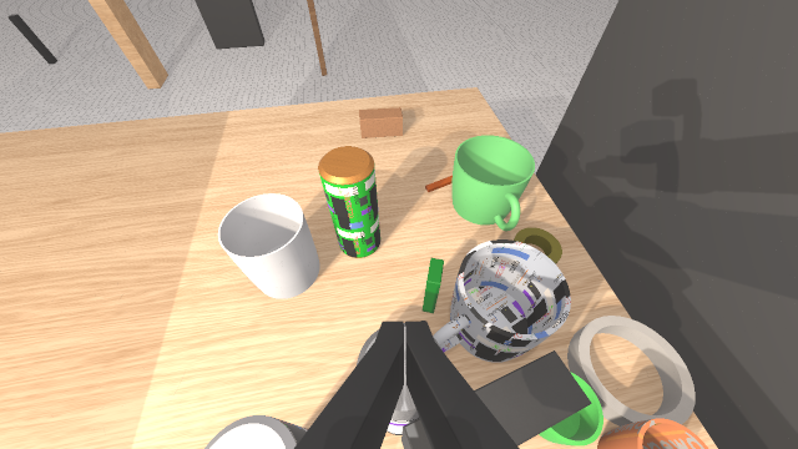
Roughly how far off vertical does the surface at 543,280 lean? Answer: 1 deg
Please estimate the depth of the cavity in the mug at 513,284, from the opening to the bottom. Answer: 81 mm
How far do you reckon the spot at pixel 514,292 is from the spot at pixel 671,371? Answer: 149 mm
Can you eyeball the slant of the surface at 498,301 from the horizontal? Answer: 0 deg
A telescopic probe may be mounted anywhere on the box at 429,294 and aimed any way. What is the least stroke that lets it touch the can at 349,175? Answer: 78 mm
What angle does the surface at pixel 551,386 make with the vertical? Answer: 90 deg
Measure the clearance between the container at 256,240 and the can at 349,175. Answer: 26 mm
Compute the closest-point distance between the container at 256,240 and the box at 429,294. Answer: 126 mm
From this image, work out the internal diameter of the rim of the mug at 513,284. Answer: 84 mm
